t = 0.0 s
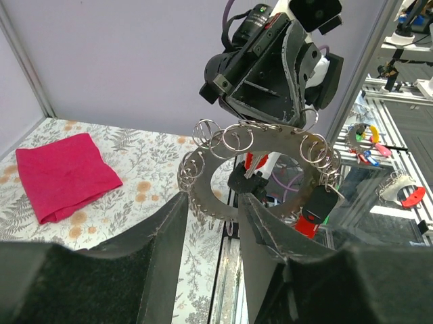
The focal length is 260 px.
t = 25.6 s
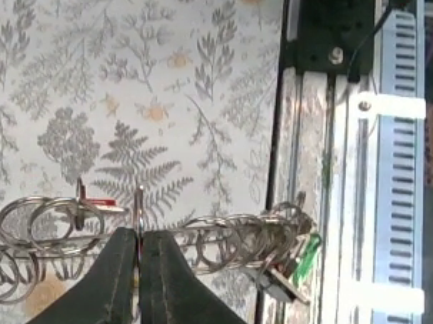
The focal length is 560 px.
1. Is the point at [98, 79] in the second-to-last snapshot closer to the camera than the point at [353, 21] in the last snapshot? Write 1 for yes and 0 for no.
0
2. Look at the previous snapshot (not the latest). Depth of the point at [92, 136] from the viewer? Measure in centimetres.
88.7
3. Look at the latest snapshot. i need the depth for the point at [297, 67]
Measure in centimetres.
53.8
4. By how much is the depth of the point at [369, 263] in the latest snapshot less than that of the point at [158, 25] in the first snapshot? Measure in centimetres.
23.4
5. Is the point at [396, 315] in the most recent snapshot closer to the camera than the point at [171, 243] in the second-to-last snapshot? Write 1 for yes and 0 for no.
0
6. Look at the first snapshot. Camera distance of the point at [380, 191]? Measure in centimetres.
77.5
